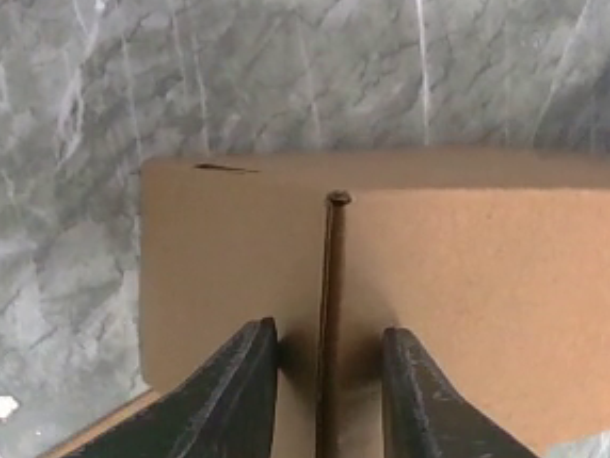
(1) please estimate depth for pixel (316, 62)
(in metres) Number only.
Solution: 0.245
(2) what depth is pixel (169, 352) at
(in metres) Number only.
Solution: 0.210
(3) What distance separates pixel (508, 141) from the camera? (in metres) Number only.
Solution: 0.284
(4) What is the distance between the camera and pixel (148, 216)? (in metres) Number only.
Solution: 0.222
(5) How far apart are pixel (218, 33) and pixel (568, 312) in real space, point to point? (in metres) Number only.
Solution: 0.121
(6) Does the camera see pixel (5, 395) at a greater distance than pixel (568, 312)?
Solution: yes
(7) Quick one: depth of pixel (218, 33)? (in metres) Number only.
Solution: 0.230
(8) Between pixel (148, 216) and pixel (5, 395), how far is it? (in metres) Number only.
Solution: 0.058
